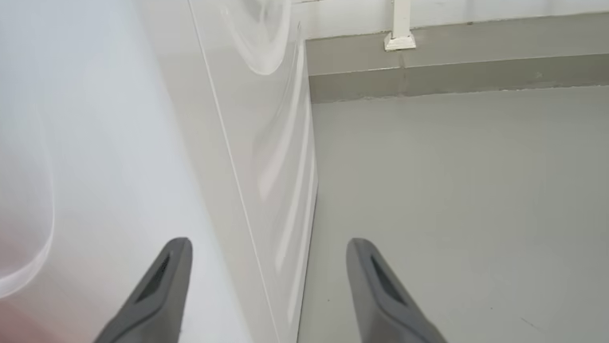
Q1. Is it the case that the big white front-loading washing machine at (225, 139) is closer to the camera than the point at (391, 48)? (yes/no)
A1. Yes.

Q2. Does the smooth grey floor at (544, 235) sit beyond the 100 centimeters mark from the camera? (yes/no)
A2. No.

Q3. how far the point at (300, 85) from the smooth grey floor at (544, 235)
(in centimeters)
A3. Around 43.6 centimeters.

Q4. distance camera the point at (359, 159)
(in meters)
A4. The depth is 0.844 meters.

